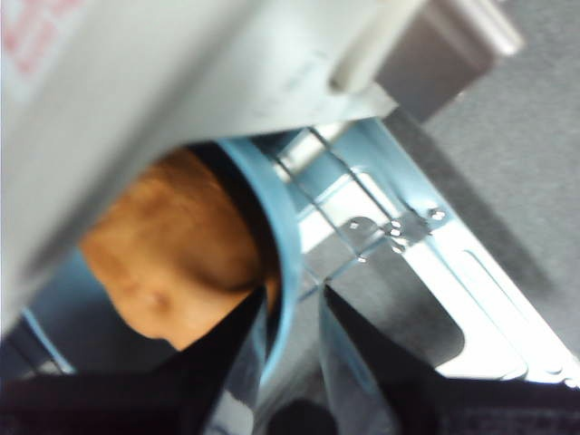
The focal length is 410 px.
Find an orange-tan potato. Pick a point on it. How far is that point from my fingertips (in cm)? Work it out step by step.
Where the fingertips would meet: at (296, 294), depth ≈ 13.4 cm
Orange-tan potato: at (176, 263), depth ≈ 13.7 cm
Ahead = object depth - fingertip depth = 13.7 - 13.4 = 0.3 cm
Right of the fingertips ≈ -4.0 cm
Down from the fingertips ≈ -1.0 cm
Total distance = √(ahead² + right² + down²) = √(0.3² + (-4.0)² + (-1.0)²) = 4.1 cm
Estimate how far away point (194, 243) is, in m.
0.139
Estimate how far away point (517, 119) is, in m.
0.216
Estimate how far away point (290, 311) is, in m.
0.137
